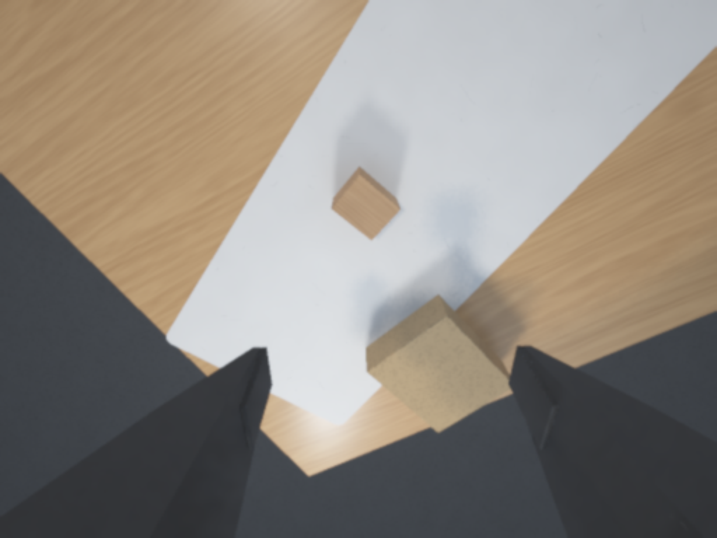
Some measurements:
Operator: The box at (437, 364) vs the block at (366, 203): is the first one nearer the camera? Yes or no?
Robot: No
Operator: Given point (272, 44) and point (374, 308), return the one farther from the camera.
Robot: Point (374, 308)
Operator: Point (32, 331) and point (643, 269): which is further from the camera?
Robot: Point (32, 331)
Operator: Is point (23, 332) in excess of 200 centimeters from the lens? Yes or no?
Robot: No
